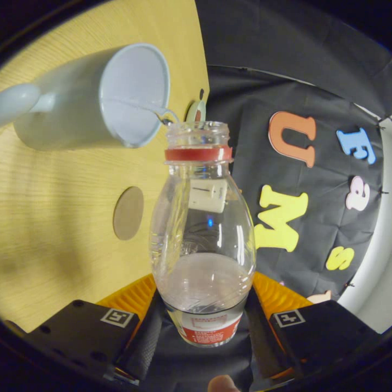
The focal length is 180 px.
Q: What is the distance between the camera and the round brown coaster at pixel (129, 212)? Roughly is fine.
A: approximately 302 mm
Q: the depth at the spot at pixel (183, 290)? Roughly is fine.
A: approximately 85 mm
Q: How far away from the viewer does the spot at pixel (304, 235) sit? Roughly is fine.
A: approximately 840 mm
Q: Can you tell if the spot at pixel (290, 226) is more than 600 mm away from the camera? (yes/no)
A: yes
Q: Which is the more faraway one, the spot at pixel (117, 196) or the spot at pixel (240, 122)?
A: the spot at pixel (240, 122)
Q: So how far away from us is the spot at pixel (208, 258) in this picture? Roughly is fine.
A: approximately 82 mm
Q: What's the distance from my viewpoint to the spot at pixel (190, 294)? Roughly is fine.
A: approximately 84 mm
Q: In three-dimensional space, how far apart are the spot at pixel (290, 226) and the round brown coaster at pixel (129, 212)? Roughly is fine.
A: approximately 828 mm
